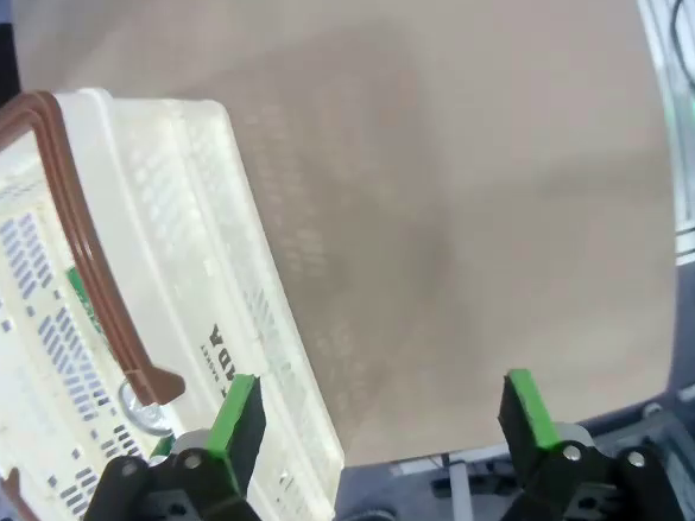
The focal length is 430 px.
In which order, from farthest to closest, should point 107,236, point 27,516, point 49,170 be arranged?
point 27,516 → point 107,236 → point 49,170

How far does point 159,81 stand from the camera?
33.0 centimetres

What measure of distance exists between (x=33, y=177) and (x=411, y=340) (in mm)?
347

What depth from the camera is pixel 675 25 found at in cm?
35.8

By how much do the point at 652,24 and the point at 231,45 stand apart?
1.543 ft

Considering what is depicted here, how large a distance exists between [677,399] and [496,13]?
1694 millimetres

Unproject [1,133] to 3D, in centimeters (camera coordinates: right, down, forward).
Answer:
(-15.9, -5.9, 14.6)

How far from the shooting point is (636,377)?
0.36 meters

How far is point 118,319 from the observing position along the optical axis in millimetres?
165

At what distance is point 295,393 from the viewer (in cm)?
35.6

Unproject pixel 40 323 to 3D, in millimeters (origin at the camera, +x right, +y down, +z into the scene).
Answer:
(-303, 61, 348)

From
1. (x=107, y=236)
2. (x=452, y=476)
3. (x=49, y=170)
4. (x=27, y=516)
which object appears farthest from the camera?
(x=452, y=476)

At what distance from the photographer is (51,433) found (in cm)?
32.0

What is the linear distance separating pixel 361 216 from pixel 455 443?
25.0 cm

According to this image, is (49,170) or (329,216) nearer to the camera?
(49,170)

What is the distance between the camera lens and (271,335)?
0.34 metres

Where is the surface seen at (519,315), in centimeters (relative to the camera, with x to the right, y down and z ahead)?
(15.1, 4.8, 35.5)

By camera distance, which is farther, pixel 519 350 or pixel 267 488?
pixel 519 350

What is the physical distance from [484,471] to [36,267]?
5.176 ft

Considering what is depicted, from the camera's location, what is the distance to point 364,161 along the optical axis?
1.091 feet

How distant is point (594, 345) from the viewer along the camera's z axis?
0.35 metres

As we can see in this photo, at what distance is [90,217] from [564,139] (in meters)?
0.33

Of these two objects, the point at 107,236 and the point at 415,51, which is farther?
the point at 415,51
